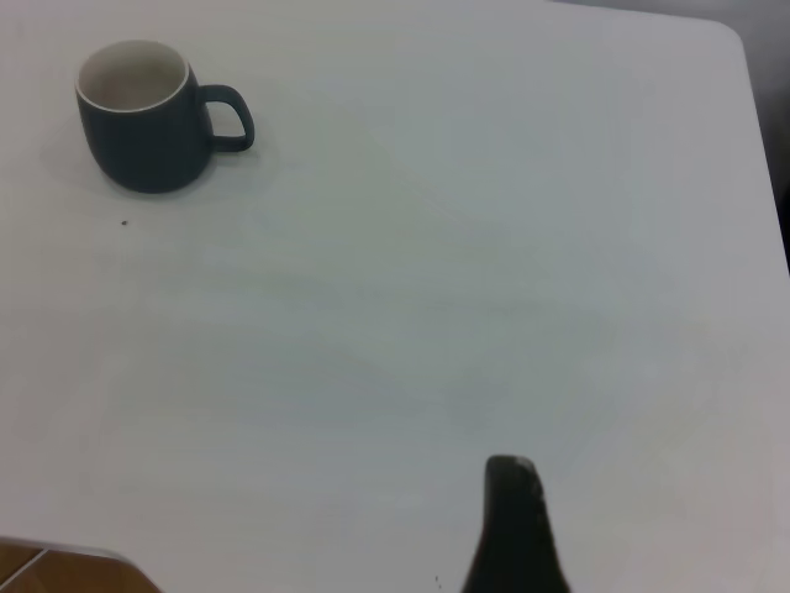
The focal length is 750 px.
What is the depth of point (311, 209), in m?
0.606
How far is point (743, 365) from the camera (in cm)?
54.3
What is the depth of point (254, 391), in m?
0.521
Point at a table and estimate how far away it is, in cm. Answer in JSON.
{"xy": [493, 271], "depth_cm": 57.9}
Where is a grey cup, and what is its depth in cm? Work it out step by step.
Location: (145, 125)
Edge pixels: (90, 149), (198, 84)
Span in pixels = √((198 - 90)² + (149 - 84)²) = 126 px
Real span ≈ 10.0 cm
Depth = focal length × real span / span in pixels = 750 × 10.0 / 126 = 59.5 cm
